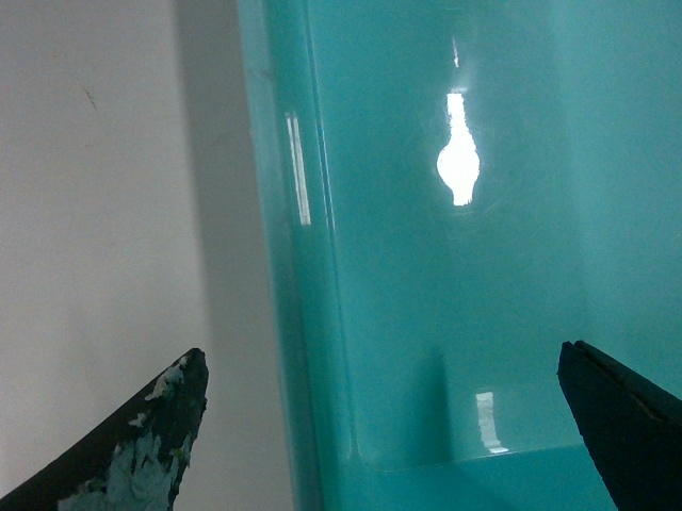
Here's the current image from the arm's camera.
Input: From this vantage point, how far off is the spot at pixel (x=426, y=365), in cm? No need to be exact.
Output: 16 centimetres
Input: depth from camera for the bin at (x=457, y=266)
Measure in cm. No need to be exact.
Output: 16 centimetres
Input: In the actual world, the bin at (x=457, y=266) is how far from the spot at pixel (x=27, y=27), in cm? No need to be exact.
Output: 18 centimetres
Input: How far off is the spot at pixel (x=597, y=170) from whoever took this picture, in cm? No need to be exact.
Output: 16 centimetres
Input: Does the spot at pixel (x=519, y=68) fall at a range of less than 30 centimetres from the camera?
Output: yep
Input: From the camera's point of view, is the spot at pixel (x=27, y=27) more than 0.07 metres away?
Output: yep
